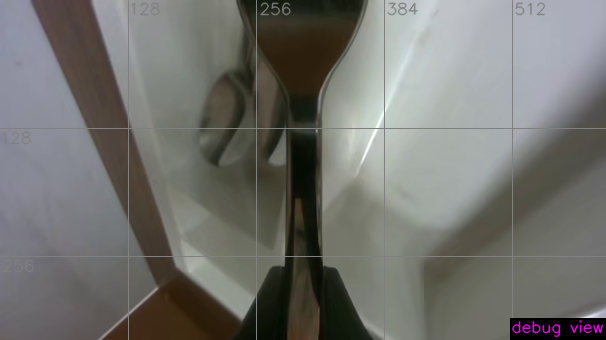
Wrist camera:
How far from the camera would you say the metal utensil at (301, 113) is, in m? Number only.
0.083
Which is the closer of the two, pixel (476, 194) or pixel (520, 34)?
pixel (520, 34)
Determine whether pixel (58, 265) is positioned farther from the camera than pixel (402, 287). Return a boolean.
True
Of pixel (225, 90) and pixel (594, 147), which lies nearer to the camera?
pixel (594, 147)
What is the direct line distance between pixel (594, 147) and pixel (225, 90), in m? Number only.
0.166
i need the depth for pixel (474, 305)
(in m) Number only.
0.142
